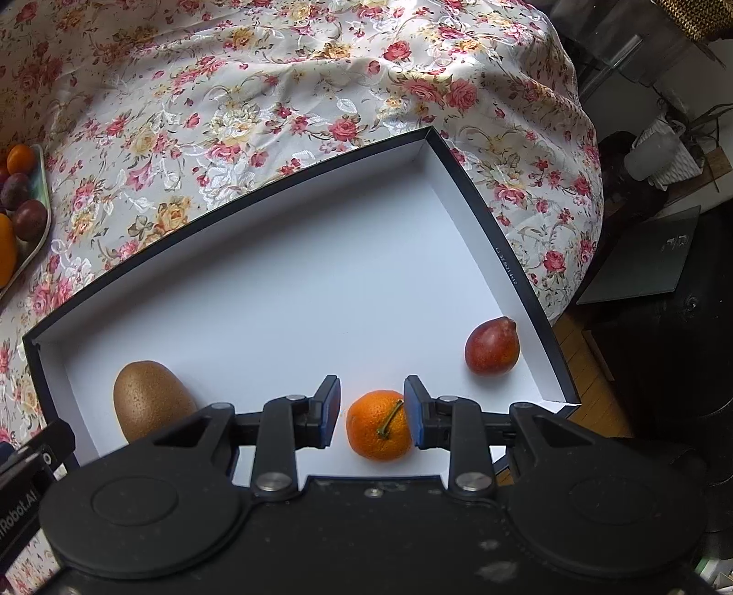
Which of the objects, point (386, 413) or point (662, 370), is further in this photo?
point (662, 370)

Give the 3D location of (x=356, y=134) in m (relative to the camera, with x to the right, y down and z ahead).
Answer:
(-0.015, -0.127, 0.240)

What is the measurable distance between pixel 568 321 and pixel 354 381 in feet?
2.209

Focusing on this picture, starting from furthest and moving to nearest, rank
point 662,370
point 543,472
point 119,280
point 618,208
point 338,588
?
point 618,208
point 662,370
point 119,280
point 543,472
point 338,588

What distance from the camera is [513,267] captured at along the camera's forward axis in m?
0.201

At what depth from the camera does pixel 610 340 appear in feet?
1.976

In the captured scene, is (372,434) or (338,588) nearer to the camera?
(338,588)

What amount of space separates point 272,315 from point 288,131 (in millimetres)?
140

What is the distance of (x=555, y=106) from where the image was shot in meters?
0.247

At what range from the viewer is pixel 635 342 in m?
0.526

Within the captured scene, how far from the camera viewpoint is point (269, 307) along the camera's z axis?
0.675ft

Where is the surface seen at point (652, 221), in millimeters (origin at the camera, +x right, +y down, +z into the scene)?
(683, -196, 623)

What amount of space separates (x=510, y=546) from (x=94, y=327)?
26.0 centimetres

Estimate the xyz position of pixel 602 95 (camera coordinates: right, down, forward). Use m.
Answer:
(0.462, -0.420, 0.489)

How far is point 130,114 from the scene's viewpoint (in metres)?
0.218

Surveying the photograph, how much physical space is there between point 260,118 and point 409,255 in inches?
6.24

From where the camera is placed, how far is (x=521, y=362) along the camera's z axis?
0.229m

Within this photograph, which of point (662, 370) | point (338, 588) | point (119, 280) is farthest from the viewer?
point (662, 370)

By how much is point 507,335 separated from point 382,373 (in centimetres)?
8.1

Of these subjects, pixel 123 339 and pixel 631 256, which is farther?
pixel 631 256

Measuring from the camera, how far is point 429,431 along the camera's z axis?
93 millimetres

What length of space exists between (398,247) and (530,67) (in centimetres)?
23.0

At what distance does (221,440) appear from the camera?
0.228 feet
